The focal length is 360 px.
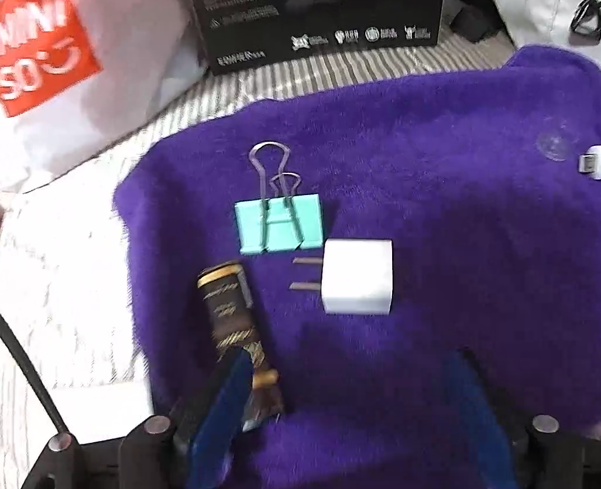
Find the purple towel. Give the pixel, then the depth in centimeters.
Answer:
[473, 263], 16.3 centimeters

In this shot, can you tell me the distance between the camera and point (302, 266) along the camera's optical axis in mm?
177

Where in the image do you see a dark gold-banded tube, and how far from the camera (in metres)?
[233, 315], 0.159 metres

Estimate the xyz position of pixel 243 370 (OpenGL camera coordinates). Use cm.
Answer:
(-1.9, -3.9, -10.7)

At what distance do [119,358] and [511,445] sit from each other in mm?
185

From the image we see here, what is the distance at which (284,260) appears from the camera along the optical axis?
18.0 centimetres

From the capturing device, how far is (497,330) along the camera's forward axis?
0.471ft

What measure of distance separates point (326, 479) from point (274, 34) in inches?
12.15

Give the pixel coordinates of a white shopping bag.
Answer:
(23, 28)

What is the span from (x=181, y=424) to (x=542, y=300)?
0.165m

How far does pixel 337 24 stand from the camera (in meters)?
0.263

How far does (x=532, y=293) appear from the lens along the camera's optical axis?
0.149m

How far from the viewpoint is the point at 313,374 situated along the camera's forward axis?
148 millimetres

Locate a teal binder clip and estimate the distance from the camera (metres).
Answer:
(277, 225), 0.177 metres

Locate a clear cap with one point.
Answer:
[552, 143]

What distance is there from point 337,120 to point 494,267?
0.121 m

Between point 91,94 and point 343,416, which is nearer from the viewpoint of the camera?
point 343,416

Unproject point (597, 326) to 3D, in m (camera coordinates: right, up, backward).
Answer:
(0.148, -0.041, -0.132)

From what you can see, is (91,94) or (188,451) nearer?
(188,451)

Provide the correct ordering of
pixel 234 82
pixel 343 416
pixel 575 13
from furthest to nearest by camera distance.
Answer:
pixel 234 82 > pixel 575 13 > pixel 343 416

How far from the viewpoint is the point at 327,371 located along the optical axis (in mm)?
148

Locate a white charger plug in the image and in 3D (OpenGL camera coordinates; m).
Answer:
(359, 283), at (0.023, -0.016, -0.141)

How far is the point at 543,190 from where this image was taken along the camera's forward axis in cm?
17.9
